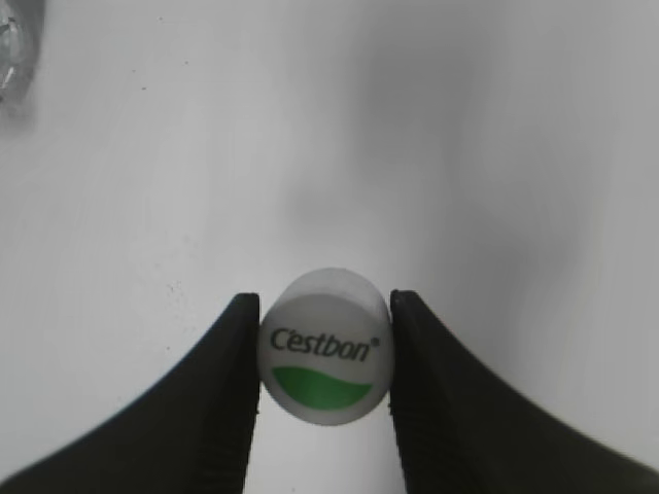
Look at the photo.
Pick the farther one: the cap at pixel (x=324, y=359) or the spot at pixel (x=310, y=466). the spot at pixel (x=310, y=466)
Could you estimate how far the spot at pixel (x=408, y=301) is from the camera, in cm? 11.0 cm
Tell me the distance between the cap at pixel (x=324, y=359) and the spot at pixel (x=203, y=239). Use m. 0.116 m
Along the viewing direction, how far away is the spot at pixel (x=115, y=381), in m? 0.226 m
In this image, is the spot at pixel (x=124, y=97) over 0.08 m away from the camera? yes
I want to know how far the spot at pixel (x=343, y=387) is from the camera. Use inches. 4.4 in
